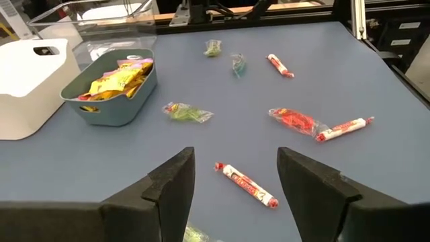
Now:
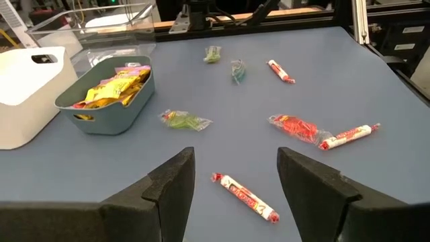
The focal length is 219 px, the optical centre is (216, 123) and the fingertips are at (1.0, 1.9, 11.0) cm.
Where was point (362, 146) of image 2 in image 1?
[357, 139]
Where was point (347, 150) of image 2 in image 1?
[342, 142]
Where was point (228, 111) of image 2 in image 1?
[228, 104]
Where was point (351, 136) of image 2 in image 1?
[347, 129]
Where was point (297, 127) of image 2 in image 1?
[296, 120]
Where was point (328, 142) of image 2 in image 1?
[324, 134]
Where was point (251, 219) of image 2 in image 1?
[252, 205]
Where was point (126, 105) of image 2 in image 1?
[130, 97]
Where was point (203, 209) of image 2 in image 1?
[206, 196]
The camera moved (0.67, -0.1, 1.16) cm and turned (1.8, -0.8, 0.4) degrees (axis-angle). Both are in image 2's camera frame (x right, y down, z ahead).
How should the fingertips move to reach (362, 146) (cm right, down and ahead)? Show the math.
Match in image 1: (357, 139)
Lens distortion: small
With the camera's turn undone = (357, 139) rotated by (-1.8, 0.8, -0.4) degrees = (362, 145)
Disparity in y = 145 − 146 = -1 px, too small to triangulate
Depth by eye ≈ 26.1 cm
Right of the camera ≈ 17.6 cm
Down from the camera ≈ 2.9 cm
From the fingertips = (right, down, depth) − fingertips = (17.6, 2.9, 26.1) − (1.0, 1.9, 11.0) = (16.6, 1.0, 15.1) cm
Between the fingers? no
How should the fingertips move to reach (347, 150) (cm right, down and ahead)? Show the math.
Match in image 1: (342, 142)
Lens distortion: small
With the camera's turn undone = (342, 142) rotated by (-1.8, 0.8, -0.4) degrees = (347, 148)
Disparity in y = 148 − 150 = -2 px, too small to triangulate
Depth by eye ≈ 25.9 cm
Right of the camera ≈ 15.6 cm
Down from the camera ≈ 3.3 cm
From the fingertips = (right, down, depth) − fingertips = (15.6, 3.3, 25.9) − (1.0, 1.9, 11.0) = (14.6, 1.4, 14.9) cm
Between the fingers? no
